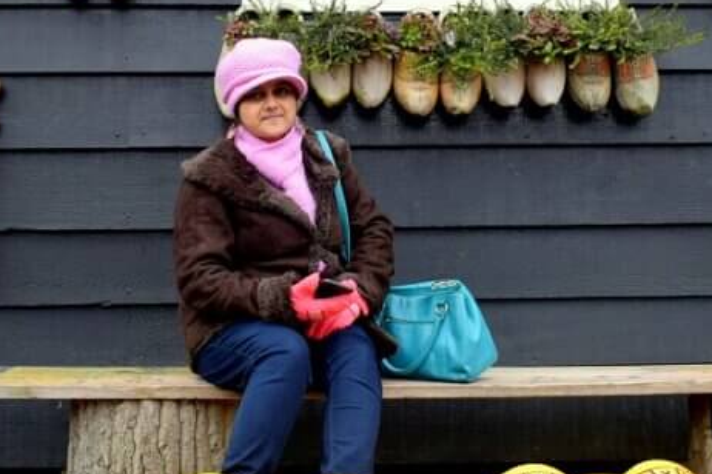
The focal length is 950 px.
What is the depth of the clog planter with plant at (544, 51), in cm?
285.9
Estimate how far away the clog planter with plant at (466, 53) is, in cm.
285.5
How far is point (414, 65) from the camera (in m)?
2.85
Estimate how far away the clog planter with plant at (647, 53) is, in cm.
290.0
